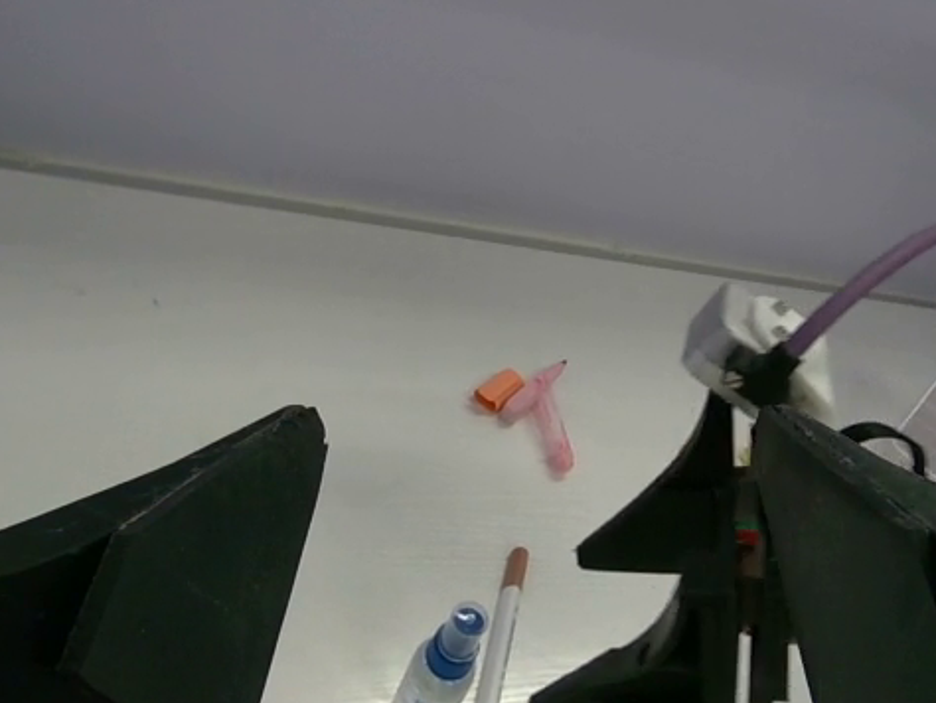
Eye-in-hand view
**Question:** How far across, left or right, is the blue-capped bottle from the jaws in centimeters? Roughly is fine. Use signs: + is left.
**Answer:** 5

